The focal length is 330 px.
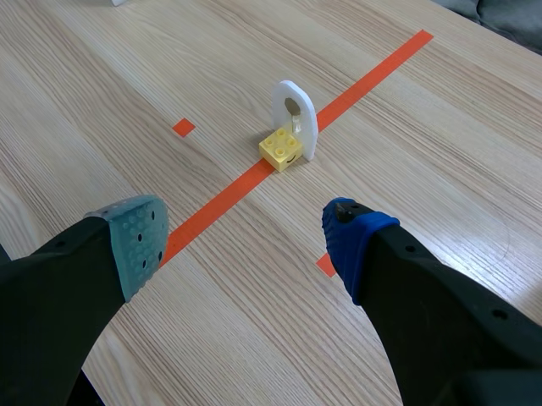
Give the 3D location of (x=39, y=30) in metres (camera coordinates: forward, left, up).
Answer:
(0.450, 0.325, 0.237)

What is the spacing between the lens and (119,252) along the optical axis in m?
0.108

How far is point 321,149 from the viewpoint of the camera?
14.06 inches

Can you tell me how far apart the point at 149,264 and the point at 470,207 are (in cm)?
31.1

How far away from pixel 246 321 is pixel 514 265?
24.7 centimetres

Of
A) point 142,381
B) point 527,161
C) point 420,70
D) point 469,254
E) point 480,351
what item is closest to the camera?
point 480,351

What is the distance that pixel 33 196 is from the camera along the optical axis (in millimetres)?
336

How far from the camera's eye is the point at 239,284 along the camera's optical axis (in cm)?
29.4

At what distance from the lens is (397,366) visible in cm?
9.4

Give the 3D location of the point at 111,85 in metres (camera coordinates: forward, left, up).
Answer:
(0.403, 0.202, 0.144)

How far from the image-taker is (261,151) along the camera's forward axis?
13.59 inches

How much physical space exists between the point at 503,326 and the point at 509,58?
0.478 m

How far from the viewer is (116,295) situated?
11.0cm

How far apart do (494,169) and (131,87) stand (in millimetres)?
422

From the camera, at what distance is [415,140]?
361mm

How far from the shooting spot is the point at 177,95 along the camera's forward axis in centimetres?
39.4

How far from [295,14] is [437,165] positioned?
28.6 cm

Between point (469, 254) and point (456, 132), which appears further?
point (456, 132)

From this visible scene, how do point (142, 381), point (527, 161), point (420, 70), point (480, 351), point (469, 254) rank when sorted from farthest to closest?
point (420, 70)
point (527, 161)
point (469, 254)
point (142, 381)
point (480, 351)

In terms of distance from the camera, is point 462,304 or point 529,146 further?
point 529,146

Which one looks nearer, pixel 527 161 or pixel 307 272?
pixel 307 272

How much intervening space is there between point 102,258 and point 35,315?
2.6 centimetres

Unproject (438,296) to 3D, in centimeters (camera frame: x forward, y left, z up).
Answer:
(7.6, -3.8, -2.2)
